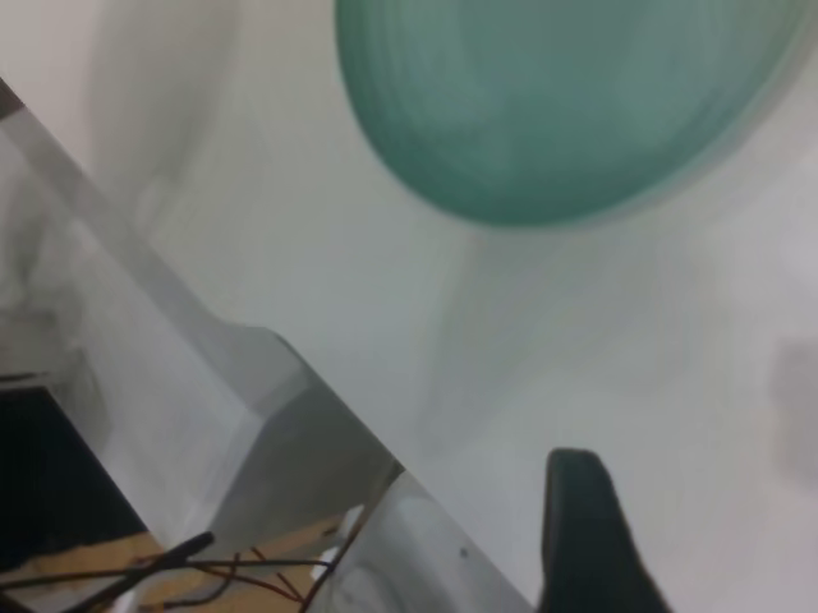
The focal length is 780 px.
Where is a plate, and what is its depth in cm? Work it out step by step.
Pixel: (551, 102)
Opposite edges: (354, 113), (741, 113)
Size in the image = 741 − 354 = 387 px
Real size ≈ 16.4 cm
Depth = focal length × real size / size in the image = 780 × 16.4 / 387 = 33.1 cm
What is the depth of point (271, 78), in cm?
40.9
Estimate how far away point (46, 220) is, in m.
1.156
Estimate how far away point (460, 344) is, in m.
0.349
